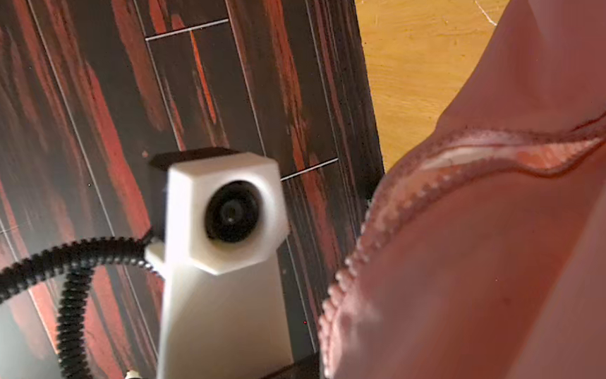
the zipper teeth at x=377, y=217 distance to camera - 10 cm
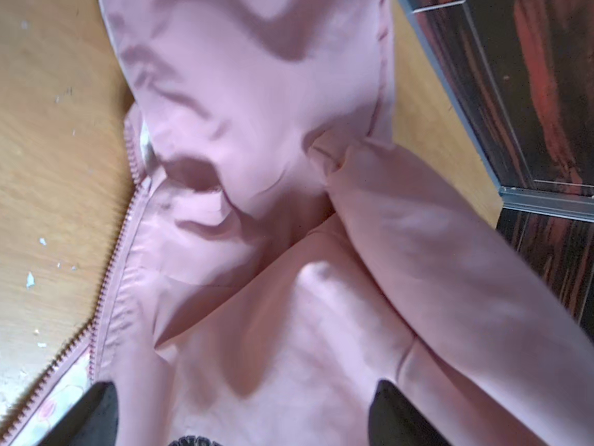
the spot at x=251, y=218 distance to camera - 25 cm
